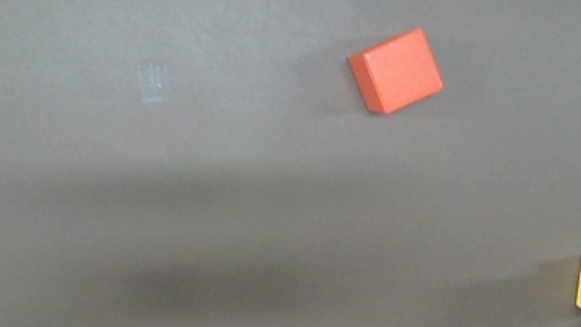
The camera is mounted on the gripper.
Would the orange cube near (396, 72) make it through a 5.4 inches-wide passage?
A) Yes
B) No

A)

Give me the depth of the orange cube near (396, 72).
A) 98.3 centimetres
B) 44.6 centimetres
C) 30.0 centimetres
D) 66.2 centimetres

B)

